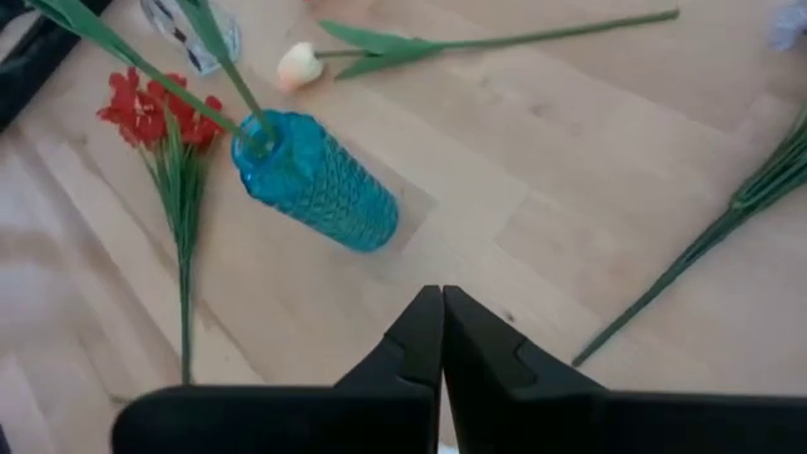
Is the breadth of the teal vase at (307,178) smaller than 0.02 metres? Write 1 for yes and 0 for no.
0

As seen in the photo, which lies farther from the camera: the teal vase at (307,178) or the broad green leaf at (396,57)? Tell me briefly.
Probably the broad green leaf.

